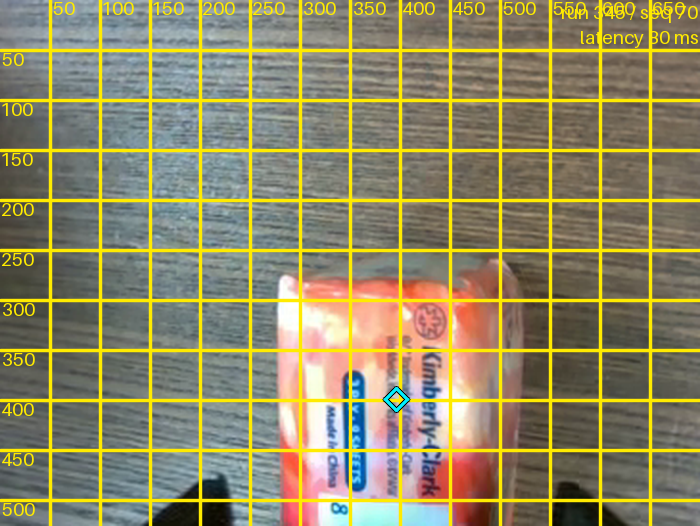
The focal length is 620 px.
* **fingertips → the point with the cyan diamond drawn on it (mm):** 32
